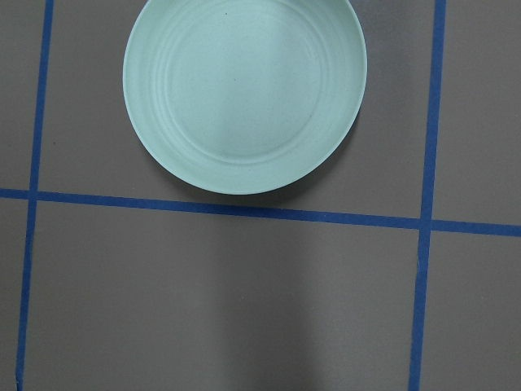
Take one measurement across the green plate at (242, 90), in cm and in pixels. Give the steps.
Real span ≈ 22.4 cm
Opposite edges: (124, 96), (361, 96)
Span in pixels = 361 - 124 = 237 px
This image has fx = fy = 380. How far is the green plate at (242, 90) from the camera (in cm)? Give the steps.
Depth = focal length · real span / span in pixels = 380 · 22.4 / 237 = 35.9 cm
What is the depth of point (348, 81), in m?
0.346
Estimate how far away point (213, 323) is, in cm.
38.0
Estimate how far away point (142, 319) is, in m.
0.391
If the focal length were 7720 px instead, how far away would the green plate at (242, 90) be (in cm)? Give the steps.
Depth = focal length · real span / span in pixels = 7720 · 22.4 / 237 = 729.7 cm
